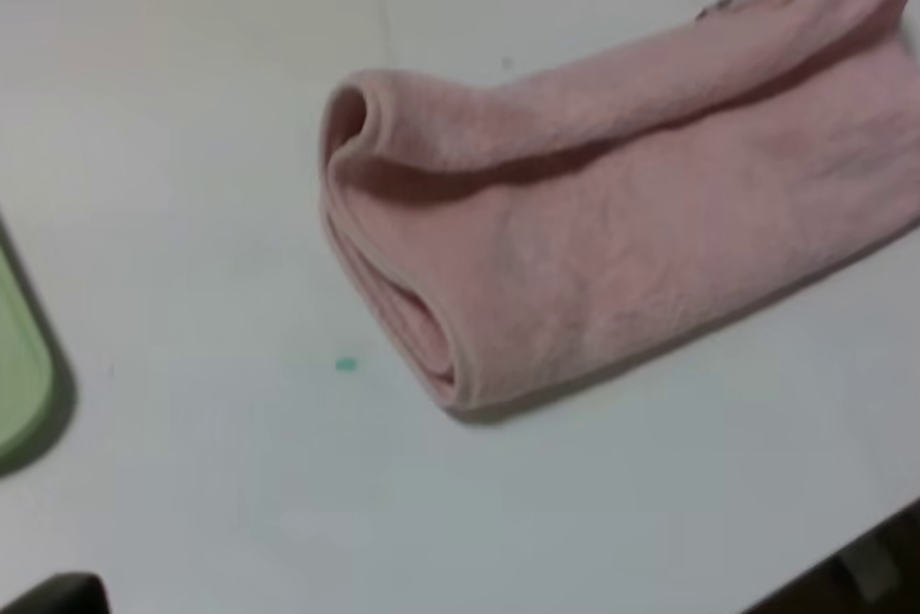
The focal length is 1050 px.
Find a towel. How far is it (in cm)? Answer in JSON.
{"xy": [542, 227], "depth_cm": 44.3}
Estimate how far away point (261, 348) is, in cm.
41.6
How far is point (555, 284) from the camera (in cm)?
42.8
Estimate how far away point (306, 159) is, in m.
0.477
